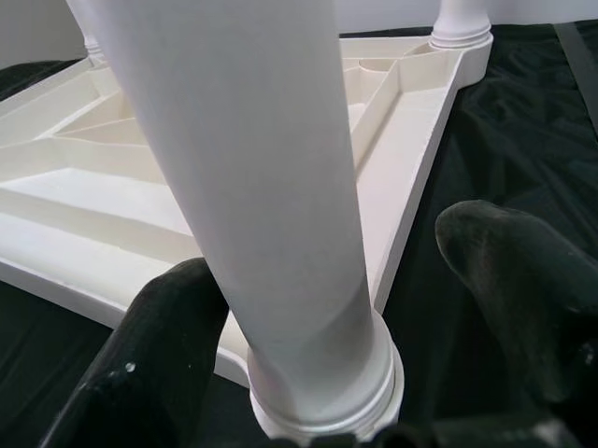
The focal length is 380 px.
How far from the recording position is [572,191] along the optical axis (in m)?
0.206

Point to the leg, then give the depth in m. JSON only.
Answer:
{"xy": [272, 188], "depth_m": 0.058}

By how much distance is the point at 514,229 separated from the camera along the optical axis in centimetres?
7.6

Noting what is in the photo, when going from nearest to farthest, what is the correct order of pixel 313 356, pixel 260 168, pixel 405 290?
pixel 260 168 → pixel 313 356 → pixel 405 290

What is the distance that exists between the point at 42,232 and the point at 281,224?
0.250 metres

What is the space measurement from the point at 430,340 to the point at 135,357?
0.122 m

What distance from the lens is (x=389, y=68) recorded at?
1.086 ft

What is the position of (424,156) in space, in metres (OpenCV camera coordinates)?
(0.073, -0.037, 0.220)

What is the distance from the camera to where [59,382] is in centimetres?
17.7

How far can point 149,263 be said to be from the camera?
21.2 cm

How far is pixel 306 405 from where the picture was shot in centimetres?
8.6

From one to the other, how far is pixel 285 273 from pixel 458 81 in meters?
0.305

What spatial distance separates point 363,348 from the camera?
84mm

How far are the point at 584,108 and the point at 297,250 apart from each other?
305 mm

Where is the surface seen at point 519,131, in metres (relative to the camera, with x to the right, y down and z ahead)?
(0.152, -0.061, 0.262)

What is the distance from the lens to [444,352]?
14.6 centimetres

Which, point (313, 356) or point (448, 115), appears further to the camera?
point (448, 115)
